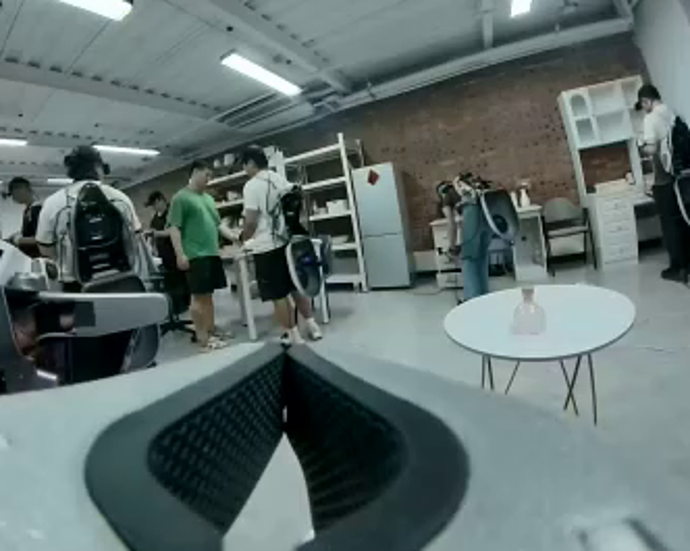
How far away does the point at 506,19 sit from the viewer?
8.609 feet

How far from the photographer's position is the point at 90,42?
1.66 metres

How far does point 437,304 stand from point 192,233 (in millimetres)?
2284

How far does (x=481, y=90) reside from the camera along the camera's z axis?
10.901 feet

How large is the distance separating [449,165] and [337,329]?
2446 mm

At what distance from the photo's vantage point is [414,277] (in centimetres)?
399.3

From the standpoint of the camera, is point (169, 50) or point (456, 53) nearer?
point (169, 50)

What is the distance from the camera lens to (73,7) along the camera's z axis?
119.9 centimetres

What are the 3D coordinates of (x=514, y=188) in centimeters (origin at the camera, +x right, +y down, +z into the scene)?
(203.6, -93.5, 349.3)

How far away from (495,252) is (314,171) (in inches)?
104.55

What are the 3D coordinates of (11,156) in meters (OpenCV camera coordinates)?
(-5.463, -1.581, 3.196)

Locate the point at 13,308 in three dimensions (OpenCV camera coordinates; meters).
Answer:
(-0.228, 0.041, 0.156)

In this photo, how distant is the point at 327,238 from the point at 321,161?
65.50 inches

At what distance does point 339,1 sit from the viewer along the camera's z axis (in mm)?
2018

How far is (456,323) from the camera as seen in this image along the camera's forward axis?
0.89 m

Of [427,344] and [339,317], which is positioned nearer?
[427,344]

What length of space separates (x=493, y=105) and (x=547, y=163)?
93.8 centimetres

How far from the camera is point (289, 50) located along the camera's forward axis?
2.47 m

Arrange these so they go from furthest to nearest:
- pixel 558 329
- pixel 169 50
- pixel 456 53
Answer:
pixel 456 53
pixel 169 50
pixel 558 329

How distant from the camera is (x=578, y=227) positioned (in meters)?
2.95

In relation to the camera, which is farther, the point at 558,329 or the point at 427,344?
the point at 427,344

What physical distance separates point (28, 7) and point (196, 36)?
1.47m

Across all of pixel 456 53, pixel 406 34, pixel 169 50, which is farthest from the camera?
pixel 456 53
